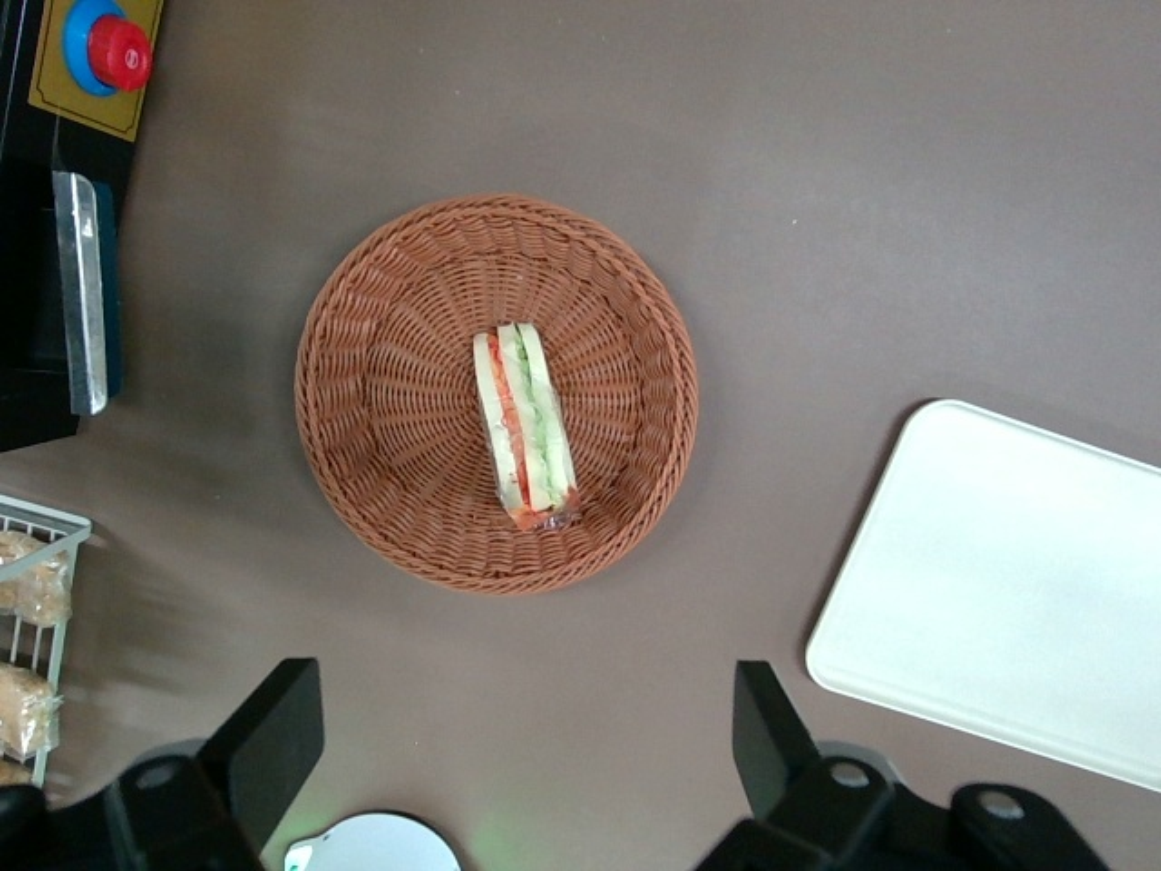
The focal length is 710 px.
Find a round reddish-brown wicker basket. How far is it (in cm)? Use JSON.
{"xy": [381, 363], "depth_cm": 54.9}
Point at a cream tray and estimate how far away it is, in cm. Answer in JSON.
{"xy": [1014, 599], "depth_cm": 58.8}
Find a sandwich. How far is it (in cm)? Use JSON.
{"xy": [523, 429], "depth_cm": 47.2}
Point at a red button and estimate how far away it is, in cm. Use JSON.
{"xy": [102, 55], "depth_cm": 44.5}
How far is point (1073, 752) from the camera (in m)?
0.618
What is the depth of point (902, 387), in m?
0.552
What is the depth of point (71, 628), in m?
0.620
